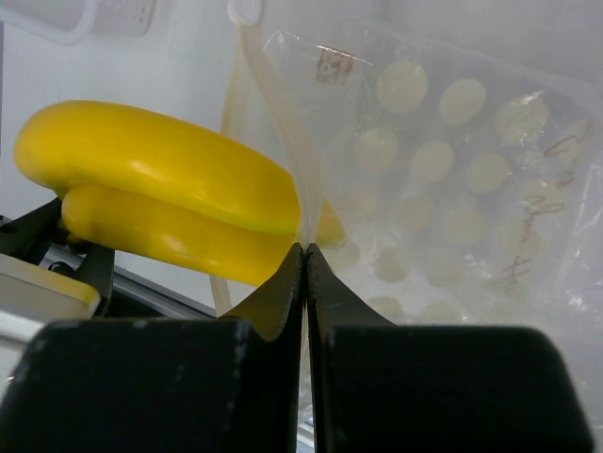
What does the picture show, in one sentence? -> A black two-fingered gripper is at a clear plastic bag with round spots, next to smooth yellow banana-shaped objects held by another gripper on a pale surface.
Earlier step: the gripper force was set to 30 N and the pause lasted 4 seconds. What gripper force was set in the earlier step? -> 30 N
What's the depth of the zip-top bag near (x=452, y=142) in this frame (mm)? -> Roughly 327 mm from the viewpoint.
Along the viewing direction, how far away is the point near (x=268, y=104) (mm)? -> Somewhere near 390 mm.
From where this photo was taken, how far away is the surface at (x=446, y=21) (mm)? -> Roughly 305 mm.
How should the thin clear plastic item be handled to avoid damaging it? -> Grip it lightly by its edge and avoid pulling hard, so it doesn't tear.
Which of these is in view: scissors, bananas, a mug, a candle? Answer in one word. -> Bananas
